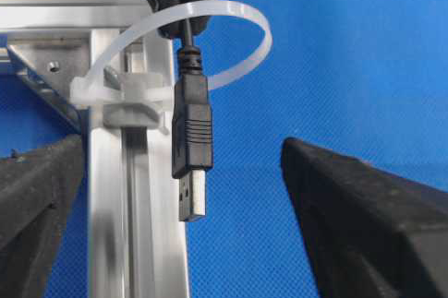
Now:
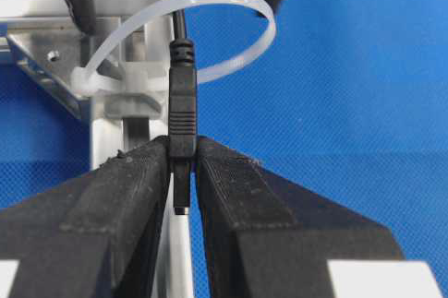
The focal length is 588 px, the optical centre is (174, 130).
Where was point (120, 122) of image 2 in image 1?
[119, 132]
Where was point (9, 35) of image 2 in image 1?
[9, 46]
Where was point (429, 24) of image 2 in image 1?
[423, 38]
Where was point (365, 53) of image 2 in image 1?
[359, 66]
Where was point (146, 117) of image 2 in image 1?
[144, 127]
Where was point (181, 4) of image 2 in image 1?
[181, 14]
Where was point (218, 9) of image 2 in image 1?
[215, 22]
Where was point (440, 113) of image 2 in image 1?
[433, 126]
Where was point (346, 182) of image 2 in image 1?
hidden
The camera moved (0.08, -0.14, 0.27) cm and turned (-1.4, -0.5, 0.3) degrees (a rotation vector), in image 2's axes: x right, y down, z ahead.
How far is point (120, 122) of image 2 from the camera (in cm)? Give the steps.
Match in image 1: (119, 132)
Lens distortion: small
With the camera's turn undone = (119, 132) rotated by (1.4, 0.5, -0.3) degrees = (124, 118)
Parallax in x = 124 - 120 = 4 px, too small to triangulate
Depth by eye ≈ 18.8 cm
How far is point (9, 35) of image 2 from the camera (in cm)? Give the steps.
Match in image 1: (9, 46)
Lens distortion: small
With the camera's turn undone = (9, 46) rotated by (1.4, 0.5, -0.3) degrees = (13, 32)
Parallax in x = 13 - 9 = 4 px, too small to triangulate
Depth by eye ≈ 20.6 cm
